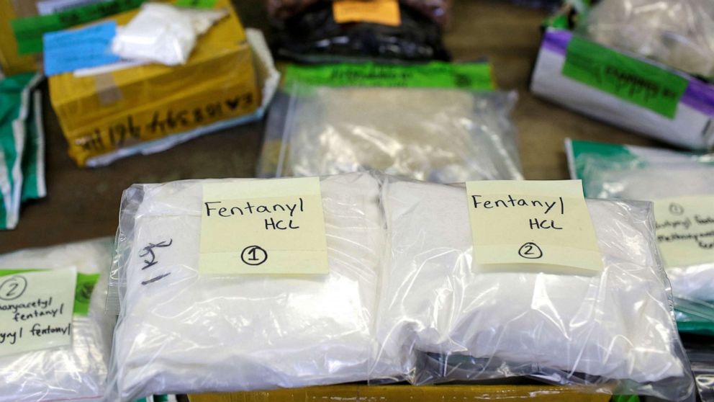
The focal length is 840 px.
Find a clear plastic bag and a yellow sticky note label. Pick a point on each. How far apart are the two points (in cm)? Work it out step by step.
Clear plastic bag: pixel (391, 132), depth ≈ 68.2 cm
Yellow sticky note label: pixel (532, 228), depth ≈ 47.2 cm
Gap across the image ≈ 9.9 cm
Depth gap = 68.2 - 47.2 = 21.0 cm
Straight-line distance = sqrt(gap across the image^2 + depth gap^2) = sqrt(9.9^2 + 21.0^2) = 23.2 cm
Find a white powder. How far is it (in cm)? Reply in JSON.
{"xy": [526, 301], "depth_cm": 45.3}
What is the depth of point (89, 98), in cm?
62.8
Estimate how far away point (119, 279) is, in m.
0.47
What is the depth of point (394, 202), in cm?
48.8
